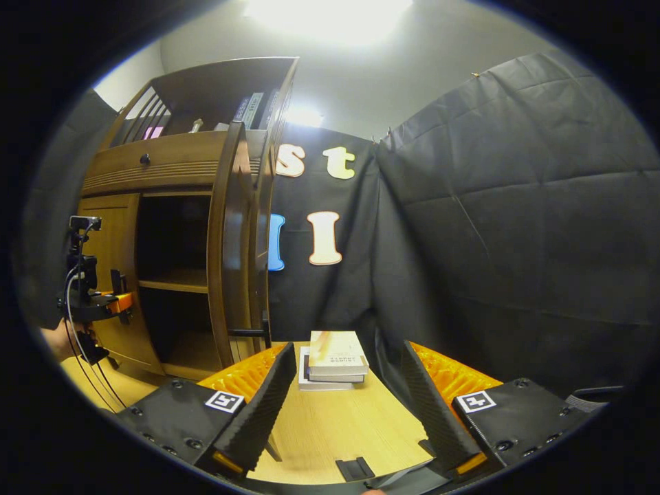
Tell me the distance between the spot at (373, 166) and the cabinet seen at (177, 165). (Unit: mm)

I get 1229 millimetres.

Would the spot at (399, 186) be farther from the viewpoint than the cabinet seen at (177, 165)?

yes

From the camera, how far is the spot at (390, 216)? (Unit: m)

It's roughly 1.104 metres from the lens.

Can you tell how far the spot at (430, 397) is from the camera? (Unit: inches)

I'd say 2.8 inches.

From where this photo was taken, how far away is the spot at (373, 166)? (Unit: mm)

Around 1342 millimetres.

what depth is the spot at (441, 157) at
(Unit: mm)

I'd estimate 729 millimetres.

